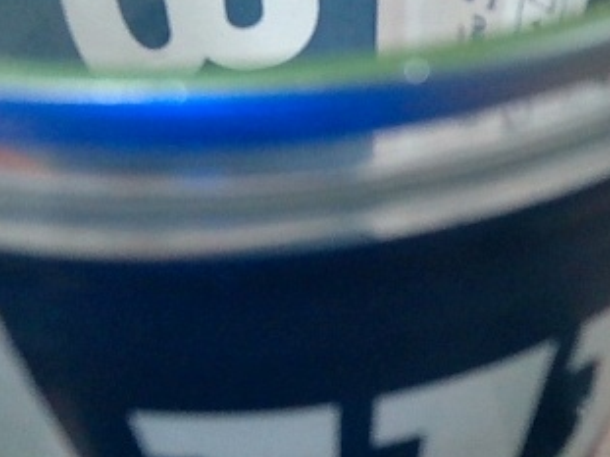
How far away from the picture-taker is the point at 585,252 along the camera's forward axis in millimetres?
58

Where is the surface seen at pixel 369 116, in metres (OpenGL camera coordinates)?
(0.005, 0.009, -0.063)

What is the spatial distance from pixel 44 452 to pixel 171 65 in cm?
6.4

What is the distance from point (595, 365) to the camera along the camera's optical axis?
0.071 meters

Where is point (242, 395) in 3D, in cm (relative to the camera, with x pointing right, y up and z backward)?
(-0.4, -1.2, -5.6)

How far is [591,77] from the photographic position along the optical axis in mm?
71

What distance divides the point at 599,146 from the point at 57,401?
50mm

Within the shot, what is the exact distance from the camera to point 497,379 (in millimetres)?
60

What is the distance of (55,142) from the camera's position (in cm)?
6.3

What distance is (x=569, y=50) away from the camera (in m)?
0.070

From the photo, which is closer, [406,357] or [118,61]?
[406,357]

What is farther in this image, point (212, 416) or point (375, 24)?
point (375, 24)

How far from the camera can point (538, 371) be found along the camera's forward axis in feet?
0.201

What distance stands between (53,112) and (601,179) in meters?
0.047

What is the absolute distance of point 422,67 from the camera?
0.065m

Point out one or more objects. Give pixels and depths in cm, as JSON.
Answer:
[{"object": "can", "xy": [334, 218], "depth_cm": 5.6}]

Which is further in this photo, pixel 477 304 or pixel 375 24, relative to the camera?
pixel 375 24

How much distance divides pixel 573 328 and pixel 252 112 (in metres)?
0.032
